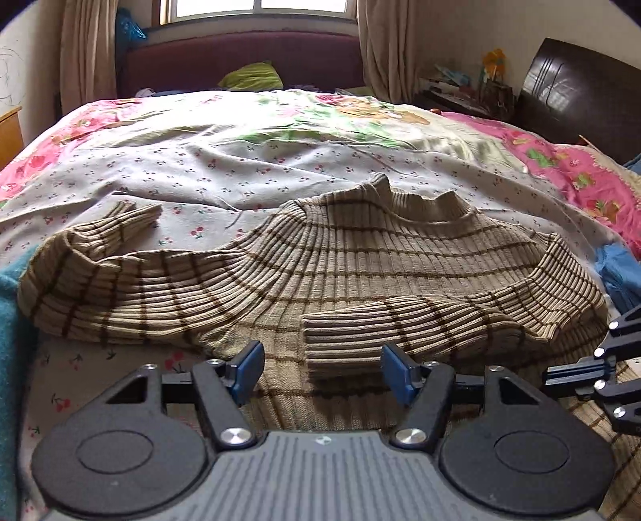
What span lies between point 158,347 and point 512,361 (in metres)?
0.251

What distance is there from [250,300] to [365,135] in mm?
440

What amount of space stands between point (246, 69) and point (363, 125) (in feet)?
4.555

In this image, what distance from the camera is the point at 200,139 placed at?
0.442 m

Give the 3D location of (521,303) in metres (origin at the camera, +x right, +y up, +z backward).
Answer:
(0.179, -0.023, -0.227)

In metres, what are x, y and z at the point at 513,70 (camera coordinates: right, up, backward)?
(1.084, 1.181, -1.120)

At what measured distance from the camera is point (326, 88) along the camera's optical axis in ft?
5.547

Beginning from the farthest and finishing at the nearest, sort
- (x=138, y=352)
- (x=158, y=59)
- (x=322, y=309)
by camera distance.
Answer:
(x=158, y=59) → (x=322, y=309) → (x=138, y=352)

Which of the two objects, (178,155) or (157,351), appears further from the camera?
(178,155)

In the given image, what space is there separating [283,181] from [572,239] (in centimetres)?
48.5

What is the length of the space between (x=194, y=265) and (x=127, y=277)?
0.058 m

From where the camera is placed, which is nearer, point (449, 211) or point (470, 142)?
point (449, 211)

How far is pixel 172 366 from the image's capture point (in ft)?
0.546

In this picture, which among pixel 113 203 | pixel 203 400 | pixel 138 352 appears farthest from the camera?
pixel 113 203

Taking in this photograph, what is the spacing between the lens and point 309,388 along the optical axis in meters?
0.165

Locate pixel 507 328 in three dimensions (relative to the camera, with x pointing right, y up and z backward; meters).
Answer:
(0.125, -0.034, -0.173)

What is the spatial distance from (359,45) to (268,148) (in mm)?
1752

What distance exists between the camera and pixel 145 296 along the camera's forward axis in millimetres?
193

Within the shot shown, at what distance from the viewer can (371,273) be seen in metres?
0.250

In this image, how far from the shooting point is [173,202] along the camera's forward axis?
0.999 ft

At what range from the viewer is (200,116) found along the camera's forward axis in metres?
0.605

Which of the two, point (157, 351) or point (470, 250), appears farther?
point (470, 250)

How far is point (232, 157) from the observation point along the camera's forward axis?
0.382 metres
